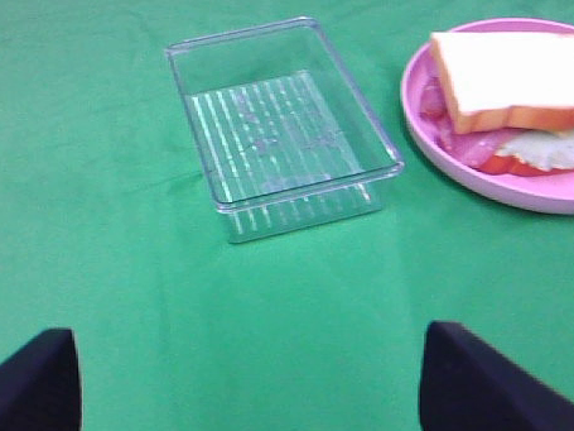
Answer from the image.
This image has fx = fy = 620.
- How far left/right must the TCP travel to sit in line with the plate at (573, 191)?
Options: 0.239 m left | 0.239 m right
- 0.239 m right
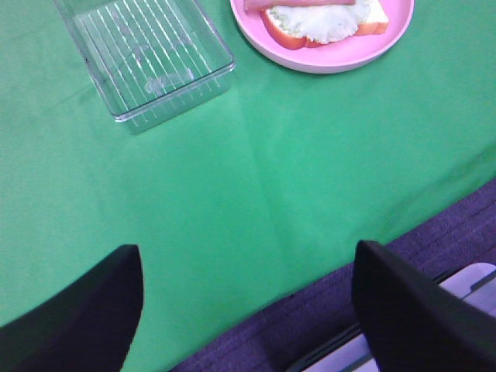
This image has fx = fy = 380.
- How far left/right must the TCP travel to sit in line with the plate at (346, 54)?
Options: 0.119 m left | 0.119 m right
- 0.119 m right
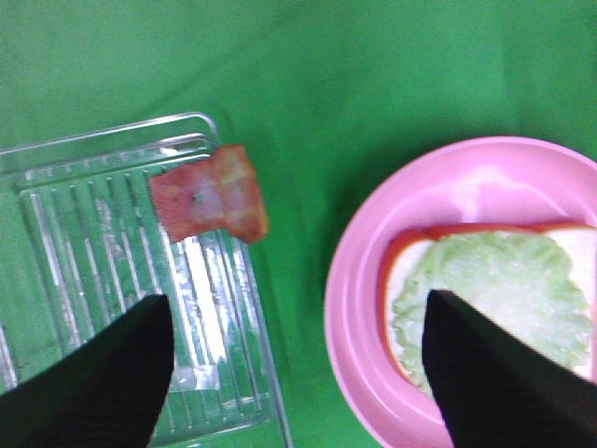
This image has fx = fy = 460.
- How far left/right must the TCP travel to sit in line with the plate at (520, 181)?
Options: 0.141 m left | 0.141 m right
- 0.141 m right
